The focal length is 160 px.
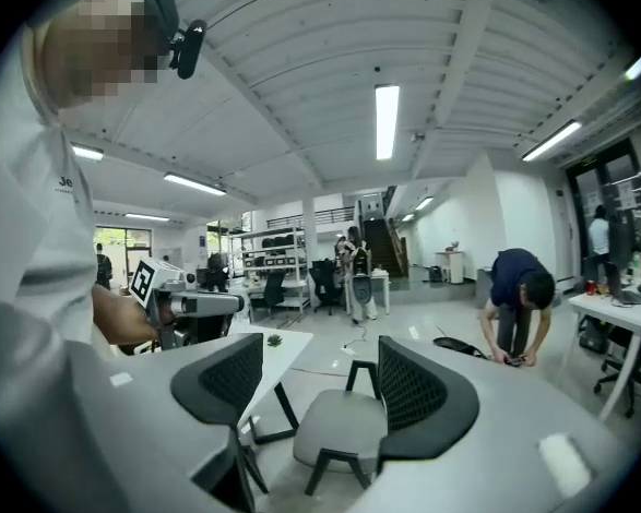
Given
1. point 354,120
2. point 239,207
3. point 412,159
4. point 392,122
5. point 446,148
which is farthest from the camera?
point 239,207

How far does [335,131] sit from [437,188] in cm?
363.0

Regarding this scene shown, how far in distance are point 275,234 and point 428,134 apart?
364.7 centimetres

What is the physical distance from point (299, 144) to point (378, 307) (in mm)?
3347

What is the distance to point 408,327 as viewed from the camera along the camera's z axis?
2189 millimetres

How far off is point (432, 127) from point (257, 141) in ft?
8.12

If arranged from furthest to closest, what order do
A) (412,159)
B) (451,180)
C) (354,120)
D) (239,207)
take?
(239,207) > (451,180) > (412,159) > (354,120)

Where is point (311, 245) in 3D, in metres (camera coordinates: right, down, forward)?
(-0.203, -0.268, 3.818)

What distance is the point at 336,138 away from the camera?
7.062 ft

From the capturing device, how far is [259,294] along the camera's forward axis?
2944mm

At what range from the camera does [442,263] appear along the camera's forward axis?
146.75 inches

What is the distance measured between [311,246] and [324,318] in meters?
1.65

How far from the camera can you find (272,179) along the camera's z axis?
334.2 cm

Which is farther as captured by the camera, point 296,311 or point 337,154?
point 296,311

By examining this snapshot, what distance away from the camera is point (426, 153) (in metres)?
2.15

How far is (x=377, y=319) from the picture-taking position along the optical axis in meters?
2.70

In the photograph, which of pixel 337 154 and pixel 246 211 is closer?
pixel 337 154

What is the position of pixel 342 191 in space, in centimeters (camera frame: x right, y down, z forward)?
(49.5, -147.5, 358.4)

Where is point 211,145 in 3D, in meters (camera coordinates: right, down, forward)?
(-1.608, -1.632, 1.897)

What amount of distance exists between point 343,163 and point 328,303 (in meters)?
2.89

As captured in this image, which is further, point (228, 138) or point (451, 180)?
point (451, 180)

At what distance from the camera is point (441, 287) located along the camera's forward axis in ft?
10.02

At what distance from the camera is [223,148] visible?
6.694ft
